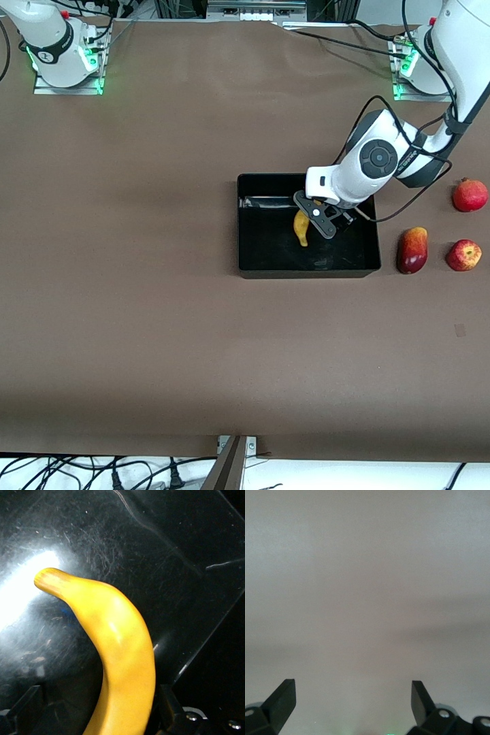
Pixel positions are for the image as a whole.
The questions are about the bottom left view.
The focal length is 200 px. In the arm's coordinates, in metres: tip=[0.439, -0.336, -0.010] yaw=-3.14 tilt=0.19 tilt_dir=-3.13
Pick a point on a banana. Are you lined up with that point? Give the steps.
Banana: at (118, 658)
Where the gripper would land: (102, 689)
Offset right in the picture: about 0.006 m
Offset up in the picture: about 0.038 m
Picture right, in the arm's axes = (cos(yaw), sin(yaw)) = (cos(-3.14), sin(-3.14)) = (-1.000, -0.002)
Picture up, in the arm's axes = (-sin(yaw), cos(yaw)) = (0.002, -1.000)
Move = offset right * picture right + offset up * picture up = 0.006 * (-1.000, -0.002) + 0.038 * (0.002, -1.000) = (-0.006, -0.038) m
Target = tip + move = (0.439, -0.336) + (-0.006, -0.038) = (0.433, -0.374) m
Distance to move = sqrt((-0.006)^2 + (-0.038)^2) = 0.038 m
Lined up (within 0.02 m)? 0.038 >= 0.02, so no
